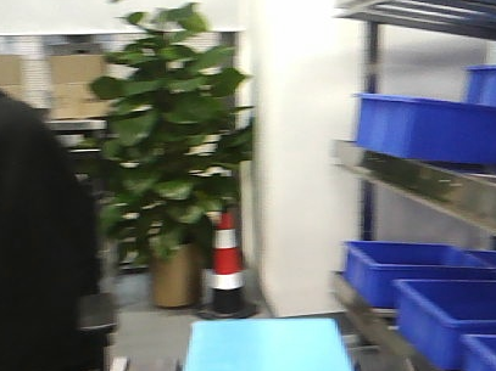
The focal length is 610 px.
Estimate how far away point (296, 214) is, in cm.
233.4
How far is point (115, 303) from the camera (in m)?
1.326
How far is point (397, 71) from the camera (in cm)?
221.5
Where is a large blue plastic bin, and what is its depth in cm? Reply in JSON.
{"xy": [453, 299], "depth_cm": 182.3}
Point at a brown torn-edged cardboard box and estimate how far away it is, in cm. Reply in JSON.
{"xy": [74, 72], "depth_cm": 261.3}
